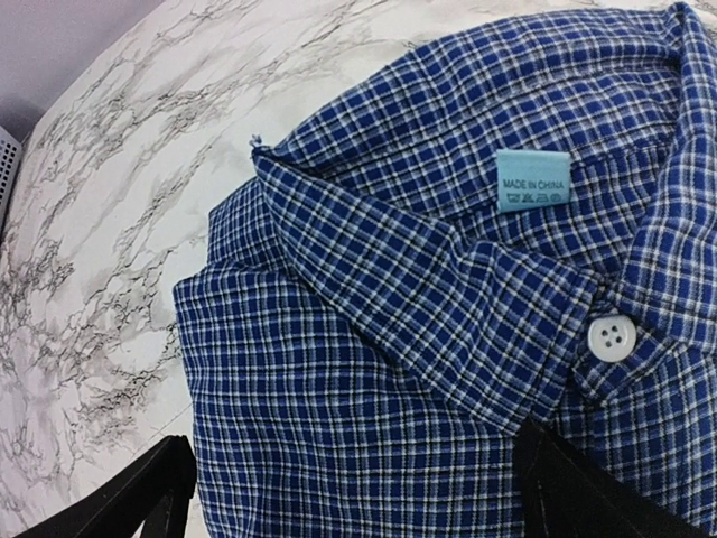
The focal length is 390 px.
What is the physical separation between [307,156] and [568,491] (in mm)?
139

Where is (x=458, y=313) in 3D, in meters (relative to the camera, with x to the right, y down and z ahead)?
(0.035, 0.015, 0.119)

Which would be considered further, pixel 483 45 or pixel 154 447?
pixel 483 45

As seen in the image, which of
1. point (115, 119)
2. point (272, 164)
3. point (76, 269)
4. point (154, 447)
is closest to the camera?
point (154, 447)

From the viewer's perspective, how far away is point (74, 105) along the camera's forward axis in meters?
0.397

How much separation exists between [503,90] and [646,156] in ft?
0.202

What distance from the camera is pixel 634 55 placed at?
0.110m

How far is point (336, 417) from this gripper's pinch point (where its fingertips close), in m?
0.033

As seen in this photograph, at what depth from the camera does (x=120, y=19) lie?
1.251ft

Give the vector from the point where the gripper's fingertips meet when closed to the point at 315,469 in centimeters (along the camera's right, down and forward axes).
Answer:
(-1.3, 2.1, 3.2)

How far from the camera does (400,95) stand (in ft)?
0.432

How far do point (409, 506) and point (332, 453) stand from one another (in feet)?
0.108

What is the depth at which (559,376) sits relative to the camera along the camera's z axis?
0.312 ft

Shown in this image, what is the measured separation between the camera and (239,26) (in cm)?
26.9

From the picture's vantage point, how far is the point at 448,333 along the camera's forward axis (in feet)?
0.394

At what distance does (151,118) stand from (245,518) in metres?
0.311

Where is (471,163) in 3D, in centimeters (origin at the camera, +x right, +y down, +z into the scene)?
(4.4, -3.7, 13.2)

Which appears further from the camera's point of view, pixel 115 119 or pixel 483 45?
pixel 115 119

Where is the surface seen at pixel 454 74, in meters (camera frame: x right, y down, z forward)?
(0.038, -0.069, 0.125)

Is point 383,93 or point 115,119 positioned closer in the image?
point 383,93

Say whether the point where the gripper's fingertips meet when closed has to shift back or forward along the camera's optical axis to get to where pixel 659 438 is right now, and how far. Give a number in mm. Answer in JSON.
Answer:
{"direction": "back", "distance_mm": 19}

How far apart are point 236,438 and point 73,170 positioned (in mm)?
379

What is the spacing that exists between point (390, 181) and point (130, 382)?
0.226 meters

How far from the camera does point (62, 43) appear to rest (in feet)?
1.245

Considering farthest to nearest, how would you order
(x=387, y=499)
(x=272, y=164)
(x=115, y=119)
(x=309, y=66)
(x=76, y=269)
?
(x=115, y=119) → (x=76, y=269) → (x=309, y=66) → (x=272, y=164) → (x=387, y=499)

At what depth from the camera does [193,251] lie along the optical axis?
23.1cm

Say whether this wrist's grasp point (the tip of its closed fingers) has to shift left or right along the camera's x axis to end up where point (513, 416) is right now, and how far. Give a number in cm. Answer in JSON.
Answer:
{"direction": "right", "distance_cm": 4.8}
